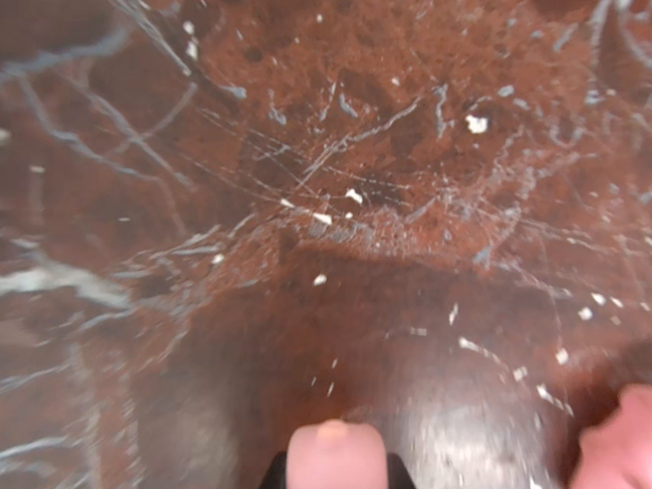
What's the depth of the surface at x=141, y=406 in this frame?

0.109 m

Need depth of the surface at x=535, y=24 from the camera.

0.111 m

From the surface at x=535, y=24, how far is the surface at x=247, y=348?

0.126 m

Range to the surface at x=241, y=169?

0.110 m

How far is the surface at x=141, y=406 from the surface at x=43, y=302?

0.040 m

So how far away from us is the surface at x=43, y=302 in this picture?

0.110 m

